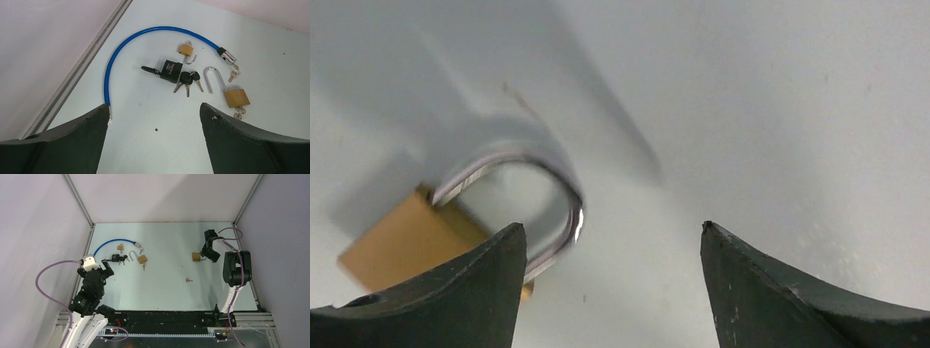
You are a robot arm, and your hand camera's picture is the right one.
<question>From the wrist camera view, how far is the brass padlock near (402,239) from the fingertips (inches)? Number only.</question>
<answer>3.3</answer>
